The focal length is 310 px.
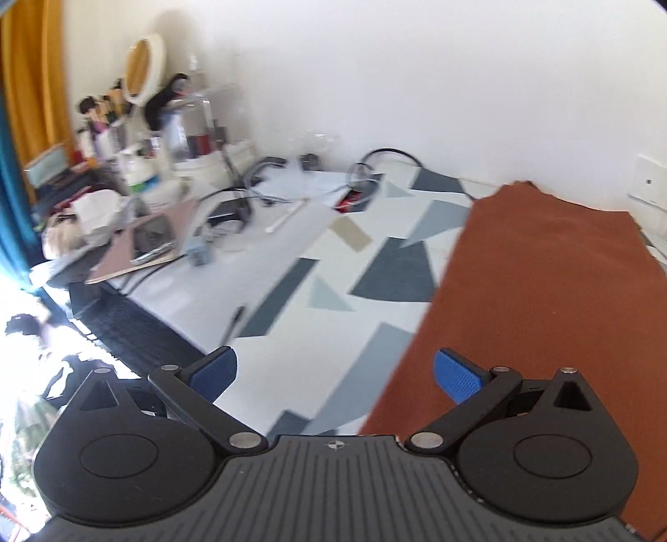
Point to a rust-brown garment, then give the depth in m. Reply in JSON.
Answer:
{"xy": [542, 292], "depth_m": 0.329}

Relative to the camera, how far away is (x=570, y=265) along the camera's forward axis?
35.7 centimetres

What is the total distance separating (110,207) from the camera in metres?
0.612

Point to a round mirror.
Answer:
(144, 69)

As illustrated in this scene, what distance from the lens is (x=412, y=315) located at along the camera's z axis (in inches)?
13.50

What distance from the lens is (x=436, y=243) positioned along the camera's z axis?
17.25 inches

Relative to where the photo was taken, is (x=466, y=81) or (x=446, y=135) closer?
(x=466, y=81)

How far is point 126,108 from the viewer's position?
25.53 inches

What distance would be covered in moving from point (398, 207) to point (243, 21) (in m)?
0.580

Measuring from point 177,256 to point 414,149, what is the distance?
49.9cm

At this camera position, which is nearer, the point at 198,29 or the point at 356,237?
the point at 356,237

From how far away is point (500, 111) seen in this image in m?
0.470

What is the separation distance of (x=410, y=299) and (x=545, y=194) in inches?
15.49

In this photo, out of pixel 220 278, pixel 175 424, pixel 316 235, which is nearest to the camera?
pixel 175 424

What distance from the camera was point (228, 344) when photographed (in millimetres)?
321

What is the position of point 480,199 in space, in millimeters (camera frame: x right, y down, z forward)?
(252, -132, 486)

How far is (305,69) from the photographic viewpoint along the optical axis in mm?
569

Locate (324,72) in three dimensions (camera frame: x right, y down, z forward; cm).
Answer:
(-2.3, -43.4, 56.0)

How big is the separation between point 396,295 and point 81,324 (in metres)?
0.511
